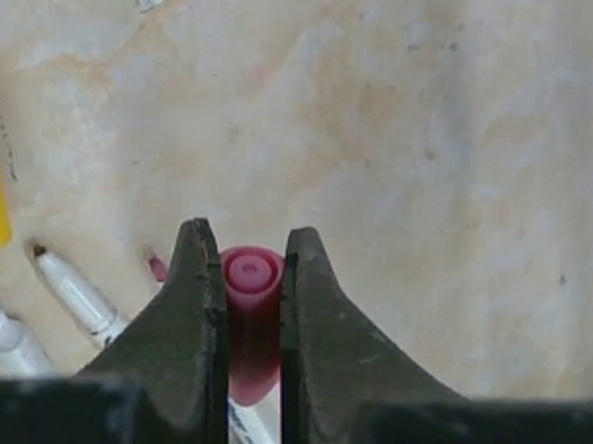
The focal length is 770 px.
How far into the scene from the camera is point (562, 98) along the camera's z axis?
324mm

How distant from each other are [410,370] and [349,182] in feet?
0.609

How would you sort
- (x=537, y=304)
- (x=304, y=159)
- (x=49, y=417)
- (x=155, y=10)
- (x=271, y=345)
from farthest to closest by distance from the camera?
1. (x=537, y=304)
2. (x=304, y=159)
3. (x=155, y=10)
4. (x=271, y=345)
5. (x=49, y=417)

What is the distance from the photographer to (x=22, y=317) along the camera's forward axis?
0.209 metres

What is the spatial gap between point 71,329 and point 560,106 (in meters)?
0.220

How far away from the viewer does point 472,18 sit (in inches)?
10.96

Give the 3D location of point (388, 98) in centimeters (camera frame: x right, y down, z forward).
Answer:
(3.2, -4.3, 26.6)

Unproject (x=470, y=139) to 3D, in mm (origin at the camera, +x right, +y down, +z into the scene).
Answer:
(67, -32, 297)

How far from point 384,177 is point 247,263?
0.161m

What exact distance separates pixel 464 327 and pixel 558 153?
0.085 metres

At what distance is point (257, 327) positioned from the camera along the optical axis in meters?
0.115

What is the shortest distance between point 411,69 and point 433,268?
0.083 m

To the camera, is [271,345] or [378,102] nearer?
[271,345]

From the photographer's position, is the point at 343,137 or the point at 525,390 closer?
the point at 343,137

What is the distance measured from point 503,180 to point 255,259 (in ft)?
0.705

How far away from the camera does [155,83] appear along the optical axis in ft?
0.694

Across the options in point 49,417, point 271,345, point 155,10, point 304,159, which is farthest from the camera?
point 304,159

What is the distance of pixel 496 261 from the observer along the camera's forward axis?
32.9cm

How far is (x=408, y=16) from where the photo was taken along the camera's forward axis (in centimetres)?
25.9

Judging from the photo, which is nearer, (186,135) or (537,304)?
(186,135)

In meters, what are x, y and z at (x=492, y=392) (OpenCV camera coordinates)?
(0.087, 0.076, 0.356)

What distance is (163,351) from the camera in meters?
0.088

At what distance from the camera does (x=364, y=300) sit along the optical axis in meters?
0.289
